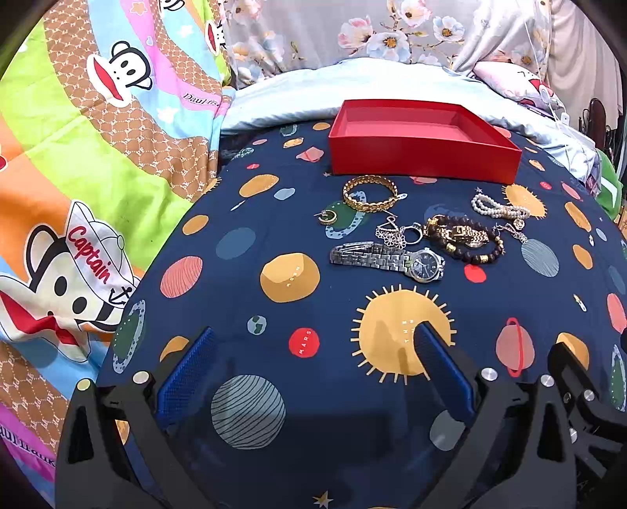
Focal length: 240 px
Please compute the straight-line distance between the empty red box at x=423, y=156 and the point at x=226, y=199. A rough figure will do. 241 mm.
Which one is closer up, the pale blue pillow at x=352, y=86 or the empty red box at x=423, y=156? The empty red box.
Depth estimate for the point at x=469, y=257, please. A rough figure will do. 163 mm.
What depth does the camera see the silver watch at x=387, y=260 at? A rough figure will do. 175 mm.
Looking at this photo, would you say the point at x=450, y=252 is nearer to the camera than the navy planet-print cloth at x=274, y=219? Write 1 for yes and 0 for no. 1
Now find how far the pale blue pillow at x=352, y=86 is from the silver watch at x=387, y=260. A rough figure will do. 634 mm.
